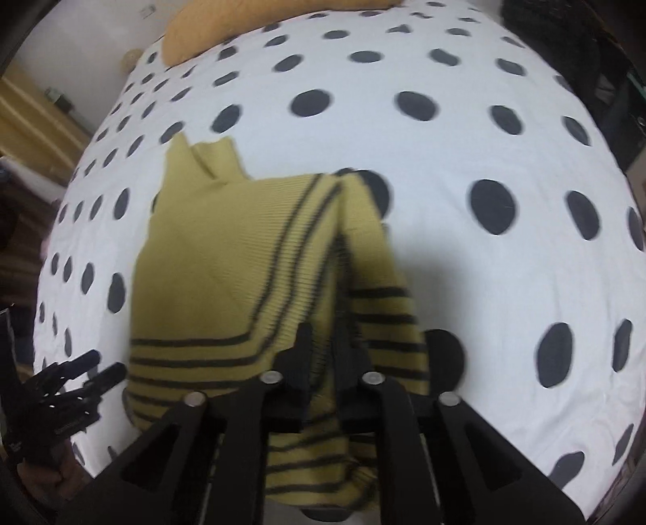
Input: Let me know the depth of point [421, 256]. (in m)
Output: Roughly 0.223 metres
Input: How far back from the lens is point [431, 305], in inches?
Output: Roughly 8.2 inches
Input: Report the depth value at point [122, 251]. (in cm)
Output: Roughly 31.3 centimetres
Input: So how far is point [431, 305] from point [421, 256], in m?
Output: Roughly 0.048 metres
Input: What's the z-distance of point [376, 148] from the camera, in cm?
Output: Roughly 26.8 centimetres
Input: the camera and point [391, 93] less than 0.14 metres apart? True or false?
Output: False
